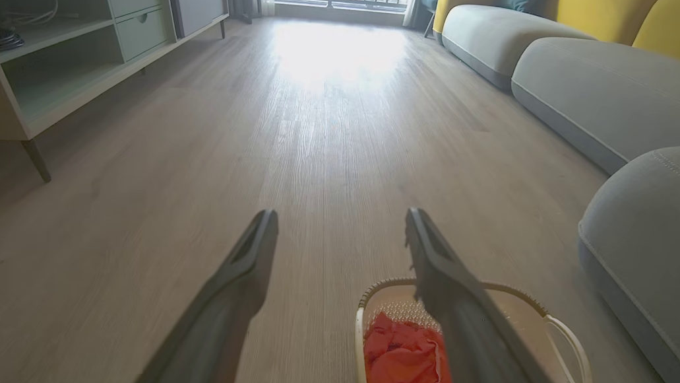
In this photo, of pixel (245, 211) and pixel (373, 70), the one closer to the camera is pixel (245, 211).
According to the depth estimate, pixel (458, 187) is 101.5 centimetres from the camera.
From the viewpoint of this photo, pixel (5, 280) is 66.9 centimetres away.
